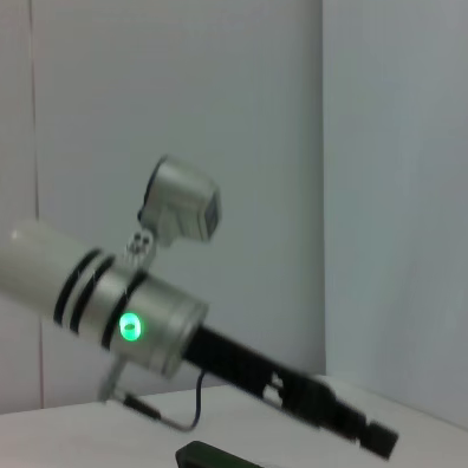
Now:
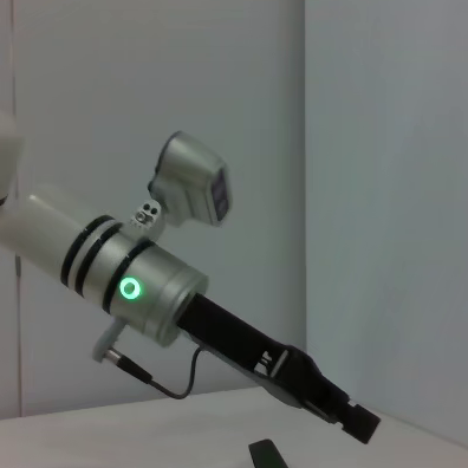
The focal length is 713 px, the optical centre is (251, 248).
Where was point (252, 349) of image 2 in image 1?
moved
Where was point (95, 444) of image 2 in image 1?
[116, 437]
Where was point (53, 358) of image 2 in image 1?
[74, 353]
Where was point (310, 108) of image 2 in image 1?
[327, 101]
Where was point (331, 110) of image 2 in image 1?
[348, 103]
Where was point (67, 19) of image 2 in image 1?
[86, 15]
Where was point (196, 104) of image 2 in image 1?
[214, 99]
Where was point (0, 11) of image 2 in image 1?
[19, 7]
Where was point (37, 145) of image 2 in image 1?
[56, 141]
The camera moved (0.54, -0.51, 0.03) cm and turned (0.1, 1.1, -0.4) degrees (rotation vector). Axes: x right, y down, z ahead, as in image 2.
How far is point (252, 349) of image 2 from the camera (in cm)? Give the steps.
In image 1: it moved, so can't triangulate
Depth ≈ 42.9 cm
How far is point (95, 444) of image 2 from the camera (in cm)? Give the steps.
In image 1: (116, 437)
Lens distortion: small
Without the rotation = (116, 437) rotated by (-0.1, -1.1, 0.4) degrees = (100, 438)
Disparity in y = 438 − 444 = -6 px, too small to triangulate
Depth ≈ 68.3 cm
